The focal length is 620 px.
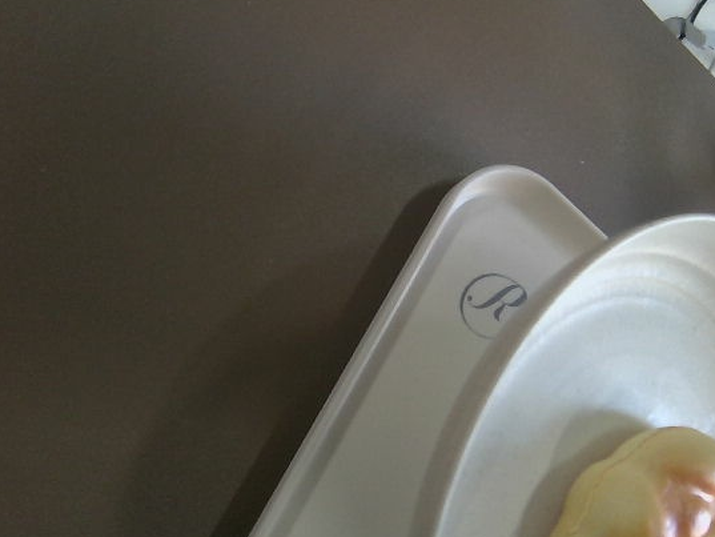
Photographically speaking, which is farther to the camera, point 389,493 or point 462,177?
point 462,177

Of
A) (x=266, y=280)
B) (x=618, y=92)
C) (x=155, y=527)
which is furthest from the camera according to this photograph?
(x=618, y=92)

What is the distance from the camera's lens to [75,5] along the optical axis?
189 mm

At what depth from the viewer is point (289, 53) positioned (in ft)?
0.723

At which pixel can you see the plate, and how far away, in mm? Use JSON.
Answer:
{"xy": [626, 331], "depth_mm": 205}

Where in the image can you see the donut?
[651, 529]

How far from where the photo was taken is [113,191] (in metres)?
0.189

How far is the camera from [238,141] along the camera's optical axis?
0.209 meters

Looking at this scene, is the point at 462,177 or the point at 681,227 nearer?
the point at 681,227

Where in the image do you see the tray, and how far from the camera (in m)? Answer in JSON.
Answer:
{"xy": [372, 423], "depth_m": 0.216}

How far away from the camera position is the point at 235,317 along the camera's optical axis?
0.202 metres

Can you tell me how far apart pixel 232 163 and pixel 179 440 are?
0.091m

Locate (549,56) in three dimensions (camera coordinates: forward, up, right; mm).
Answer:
(280, 94, 85)

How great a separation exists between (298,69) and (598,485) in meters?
0.170

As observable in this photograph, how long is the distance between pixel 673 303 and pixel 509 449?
78 mm

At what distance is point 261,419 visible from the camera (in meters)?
0.202

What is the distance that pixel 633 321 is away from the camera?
205 mm

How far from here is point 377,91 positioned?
0.236 meters

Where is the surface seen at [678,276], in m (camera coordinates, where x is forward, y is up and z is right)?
(0.206, -0.003, 0.107)

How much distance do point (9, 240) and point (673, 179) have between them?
29.6 centimetres
